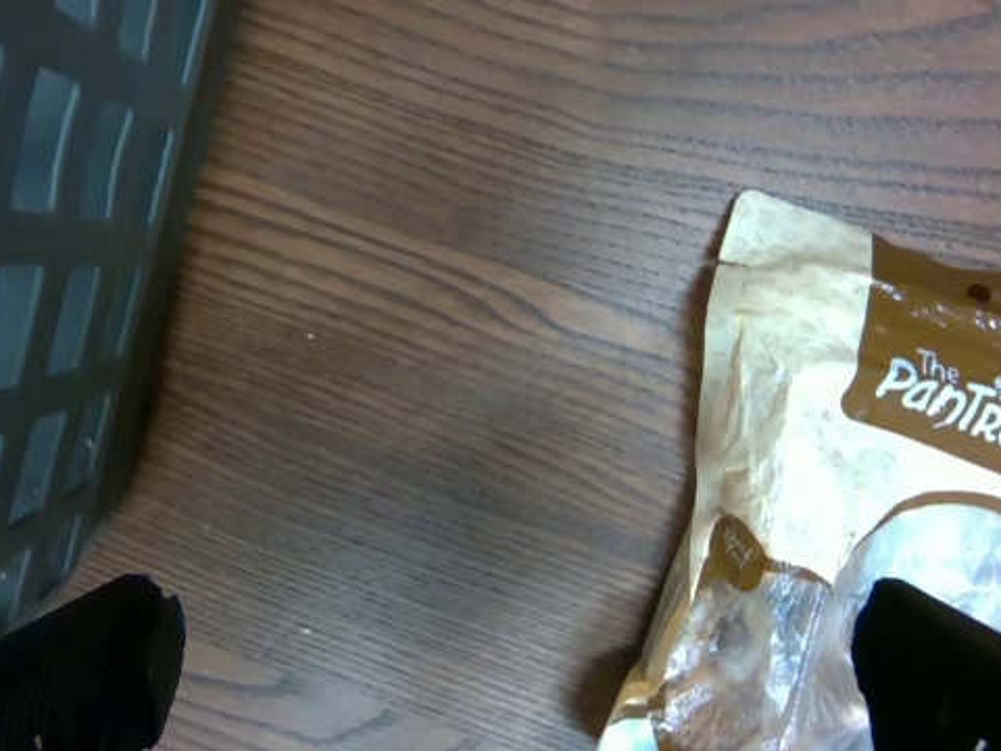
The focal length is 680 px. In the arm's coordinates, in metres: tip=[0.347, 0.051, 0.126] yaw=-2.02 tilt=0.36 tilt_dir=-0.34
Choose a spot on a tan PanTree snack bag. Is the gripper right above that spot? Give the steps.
Tan PanTree snack bag: at (931, 428)
Spot straight below the gripper: (507, 436)
Gap right in the image ≈ 0.123 m
Gap up in the image ≈ 0.009 m
Image right, in the arm's axes = (cos(yaw), sin(yaw)) = (cos(-2.02), sin(-2.02)) = (-0.434, -0.901)
Image up, in the arm's axes = (-sin(yaw), cos(yaw)) = (0.901, -0.434)
Move = gap right × image right + gap up × image up = 0.123 × (-0.434, -0.901) + 0.009 × (0.901, -0.434) = (-0.045, -0.115) m
Goal = tip + move = (0.347, 0.051) + (-0.045, -0.115) = (0.302, -0.064) m
Length of the move = √((-0.045)² + (-0.115)²) = 0.123 m
Lined up (within 0.02 m)? 0.123 ≥ 0.02, so no
